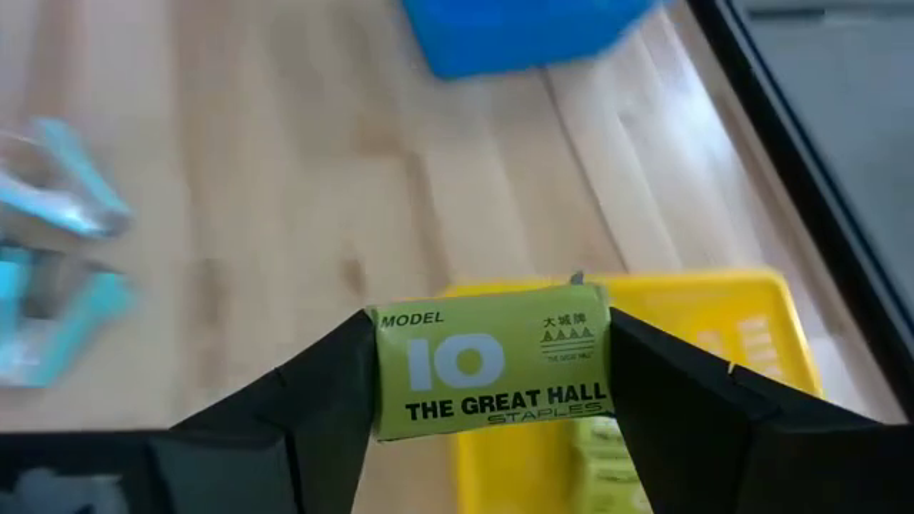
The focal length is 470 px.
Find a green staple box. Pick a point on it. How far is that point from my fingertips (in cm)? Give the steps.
Where the fingertips would meet: pixel (499, 335), depth ≈ 10.9 cm
Green staple box: pixel (491, 373), depth ≈ 9.1 cm
Forward = object depth − fingertip depth = 9.1 − 10.9 = -1.8 cm
Right of the fingertips ≈ -0.3 cm
Down from the fingertips ≈ 0.4 cm
Distance = √(forward² + right² + down²) = √((-1.8)² + (-0.3)² + 0.4²) = 1.9 cm
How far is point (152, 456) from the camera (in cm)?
3.5
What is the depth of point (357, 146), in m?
0.256
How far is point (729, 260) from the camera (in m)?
0.269
